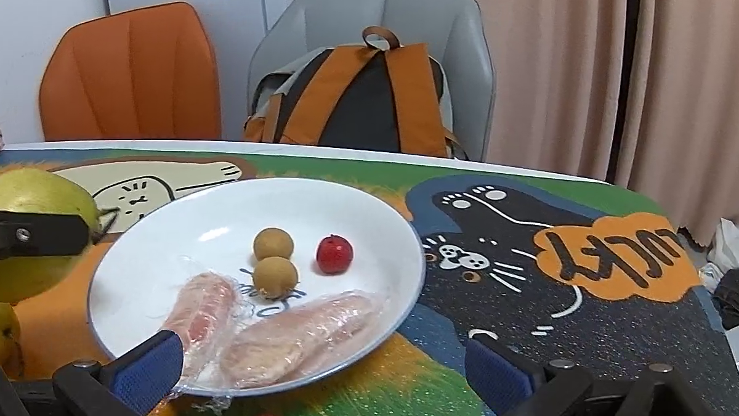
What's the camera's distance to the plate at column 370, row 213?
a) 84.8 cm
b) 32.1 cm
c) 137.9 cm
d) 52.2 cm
b)
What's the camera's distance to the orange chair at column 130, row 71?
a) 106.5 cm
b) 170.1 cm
a)
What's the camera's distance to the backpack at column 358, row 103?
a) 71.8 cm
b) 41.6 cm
a)
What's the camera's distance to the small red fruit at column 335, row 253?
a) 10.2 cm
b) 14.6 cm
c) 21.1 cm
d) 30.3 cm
d)
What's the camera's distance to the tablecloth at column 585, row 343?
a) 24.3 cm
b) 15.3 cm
a)
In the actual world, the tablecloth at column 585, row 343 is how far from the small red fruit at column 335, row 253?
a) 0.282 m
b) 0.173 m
b)
